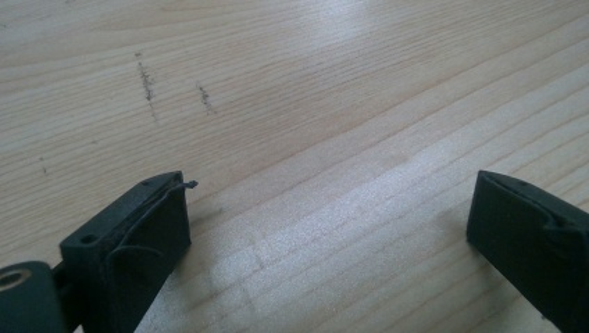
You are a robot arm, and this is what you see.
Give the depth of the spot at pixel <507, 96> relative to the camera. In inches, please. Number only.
4.9
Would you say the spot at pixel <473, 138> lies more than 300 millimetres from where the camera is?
no
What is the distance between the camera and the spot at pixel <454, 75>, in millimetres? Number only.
129
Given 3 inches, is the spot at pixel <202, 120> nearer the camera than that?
no
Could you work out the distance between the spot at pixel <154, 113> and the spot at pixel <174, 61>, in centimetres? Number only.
2.8
